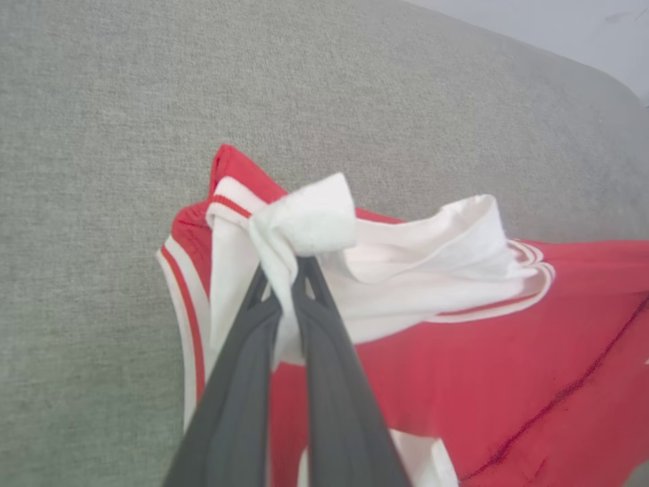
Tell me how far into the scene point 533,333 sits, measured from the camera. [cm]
23.3cm, roughly.

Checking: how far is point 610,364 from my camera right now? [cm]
The camera is 25.5cm from point 610,364.

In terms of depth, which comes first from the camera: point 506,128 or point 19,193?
The closer one is point 19,193.

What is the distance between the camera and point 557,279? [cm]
That's 24.4cm.

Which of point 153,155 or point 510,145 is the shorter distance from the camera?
Point 153,155 is closer.

